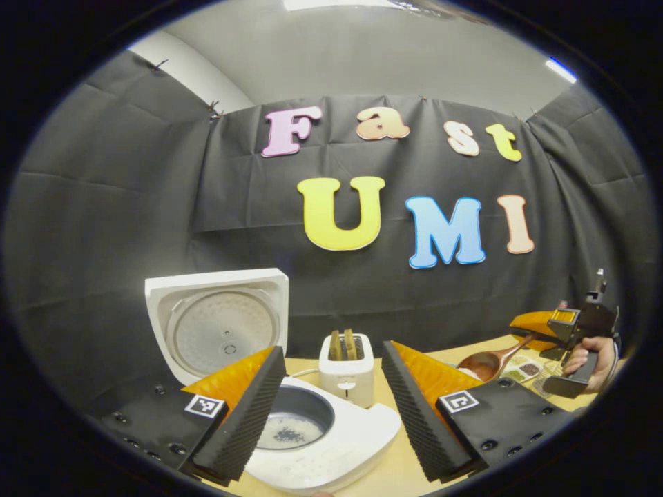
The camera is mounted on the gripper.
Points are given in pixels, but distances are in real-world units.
[request] What distance separates point (278, 310) from point (343, 261)?
[reply] 487 mm
[request] I need to know which is nearer the camera, point (292, 328) or point (306, 370).
[reply] point (306, 370)
[request] 1000 mm — is point (343, 261) closer than that to the camera? Return a boolean.
[reply] true
[request] How far is it from point (465, 264) over to point (347, 218)?
[reply] 555 mm
[request] Which object, point (237, 116) or point (278, 310), has more distance to the camera?
[reply] point (237, 116)
[request] Could you tell me how far apart point (292, 328) and point (306, 370) really are?
[reply] 226 mm
